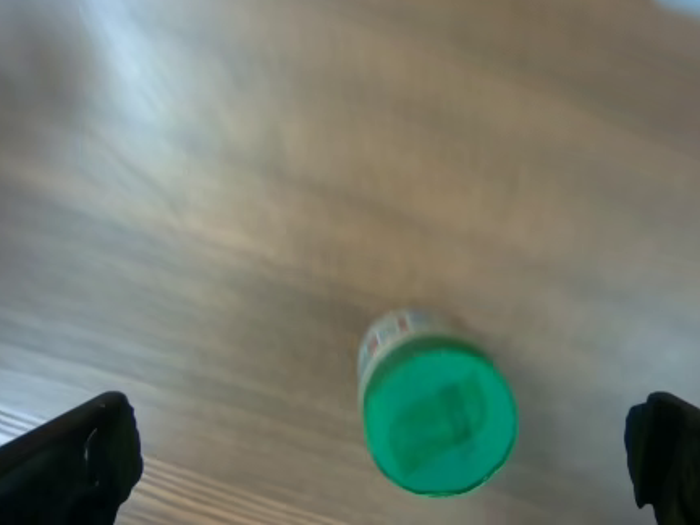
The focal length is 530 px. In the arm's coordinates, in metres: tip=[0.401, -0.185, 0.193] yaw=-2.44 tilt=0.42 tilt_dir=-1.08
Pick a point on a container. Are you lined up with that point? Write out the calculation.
Container: at (434, 393)
Where the gripper would land: (357, 275)
Error right in the picture ≈ 0.031 m
Error up in the picture ≈ -0.039 m
Picture right, in the arm's axes = (cos(yaw), sin(yaw)) = (cos(-2.44), sin(-2.44)) = (-0.764, -0.645)
Picture up, in the arm's axes = (-sin(yaw), cos(yaw)) = (0.645, -0.764)
Move = error right * picture right + error up * picture up = 0.031 * (-0.764, -0.645) + (-0.039) * (0.645, -0.764) = (-0.049, 0.010) m
Goal = tip + move = (0.401, -0.185) + (-0.049, 0.010) = (0.352, -0.175) m
Length of the move = sqrt((-0.049)^2 + 0.010^2) = 0.050 m
Lined up (within 0.02 m)? 0.050 >= 0.02, so no
